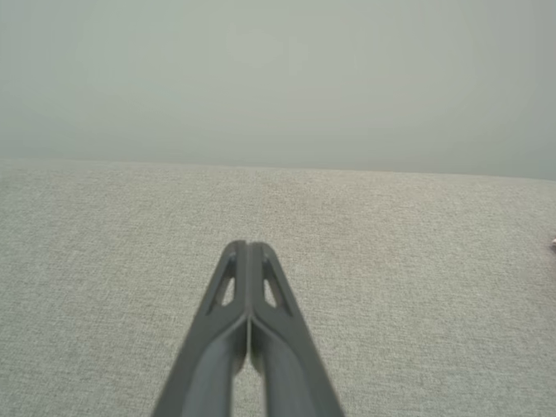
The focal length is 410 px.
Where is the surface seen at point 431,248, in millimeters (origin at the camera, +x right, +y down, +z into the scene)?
(124, 33, 345)

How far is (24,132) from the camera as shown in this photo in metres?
0.728

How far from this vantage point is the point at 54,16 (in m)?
0.604

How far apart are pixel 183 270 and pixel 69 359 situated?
0.328ft

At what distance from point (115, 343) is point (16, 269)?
119 mm

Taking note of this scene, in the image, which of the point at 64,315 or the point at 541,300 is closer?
the point at 64,315

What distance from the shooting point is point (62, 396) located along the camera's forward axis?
215 millimetres

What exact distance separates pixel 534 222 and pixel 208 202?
0.300m

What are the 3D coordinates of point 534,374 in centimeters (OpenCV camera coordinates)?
(14.9, 9.7, 24.9)

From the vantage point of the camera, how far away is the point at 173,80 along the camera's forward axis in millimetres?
646

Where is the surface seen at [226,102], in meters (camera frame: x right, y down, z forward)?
(-0.085, -0.173, 0.658)

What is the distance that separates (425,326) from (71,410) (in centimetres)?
22.0

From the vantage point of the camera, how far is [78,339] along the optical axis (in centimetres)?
24.5

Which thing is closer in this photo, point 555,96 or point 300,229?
point 300,229

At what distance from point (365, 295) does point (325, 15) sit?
436mm

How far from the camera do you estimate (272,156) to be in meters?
0.704

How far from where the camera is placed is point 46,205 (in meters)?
0.373

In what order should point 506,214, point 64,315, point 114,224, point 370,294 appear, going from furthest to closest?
point 506,214, point 114,224, point 370,294, point 64,315

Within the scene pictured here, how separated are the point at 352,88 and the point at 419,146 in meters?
0.143

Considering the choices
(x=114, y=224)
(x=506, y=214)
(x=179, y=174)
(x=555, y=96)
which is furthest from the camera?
(x=555, y=96)

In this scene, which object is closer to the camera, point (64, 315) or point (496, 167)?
point (64, 315)

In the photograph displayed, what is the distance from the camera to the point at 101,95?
2.200 feet

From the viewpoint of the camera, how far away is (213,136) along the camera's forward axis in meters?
0.693
